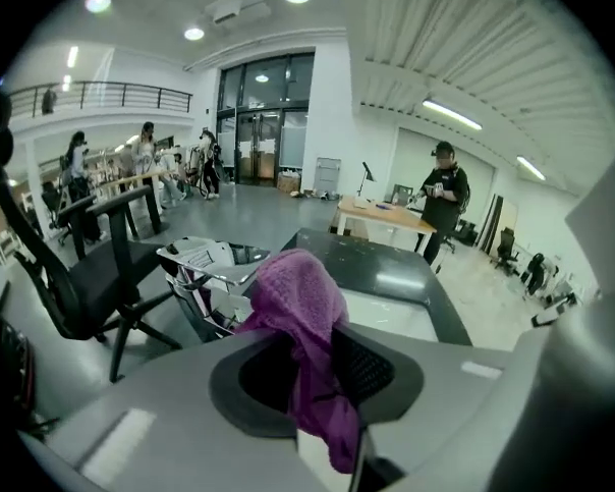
the point at x=329, y=118 depth (from camera) (feet) = 10
more remote of the point at x=421, y=140 and the point at x=379, y=370 = point at x=421, y=140
the point at x=171, y=215 distance from lens (feet) = 7
the point at x=329, y=118 → the point at x=379, y=370 length (feet) = 15
the point at x=416, y=226 camera range (feet) = 5
est. distance the point at x=421, y=140 to the point at x=299, y=356 (feet) = 16
measured depth of the point at x=297, y=167 (feet) = 14
